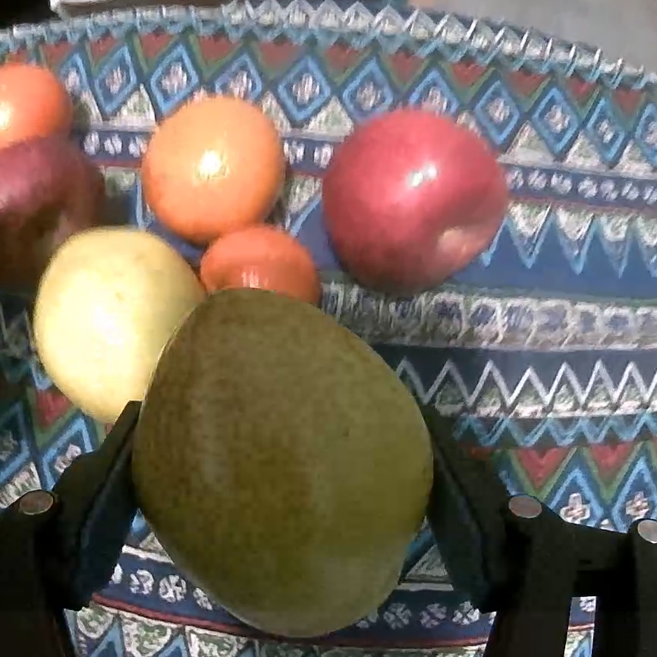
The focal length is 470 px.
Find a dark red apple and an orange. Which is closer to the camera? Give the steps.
Dark red apple: pixel (412, 189), depth ≈ 14.9 cm
Orange: pixel (214, 168), depth ≈ 17.2 cm
Depths: 14.9 < 17.2
Closer to the camera: dark red apple
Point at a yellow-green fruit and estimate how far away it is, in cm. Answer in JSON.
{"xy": [281, 453], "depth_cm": 7.8}
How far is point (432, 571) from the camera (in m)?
0.153
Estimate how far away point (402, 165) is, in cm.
15.0
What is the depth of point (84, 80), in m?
0.241
